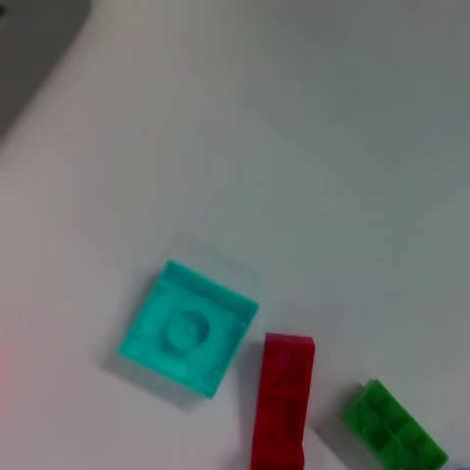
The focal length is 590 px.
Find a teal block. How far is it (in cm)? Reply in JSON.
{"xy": [188, 330], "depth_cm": 18.2}
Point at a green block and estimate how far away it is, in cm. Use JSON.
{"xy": [375, 416], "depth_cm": 18.4}
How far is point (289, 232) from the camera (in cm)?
19.8
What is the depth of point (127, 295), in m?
0.189
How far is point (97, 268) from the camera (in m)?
0.189
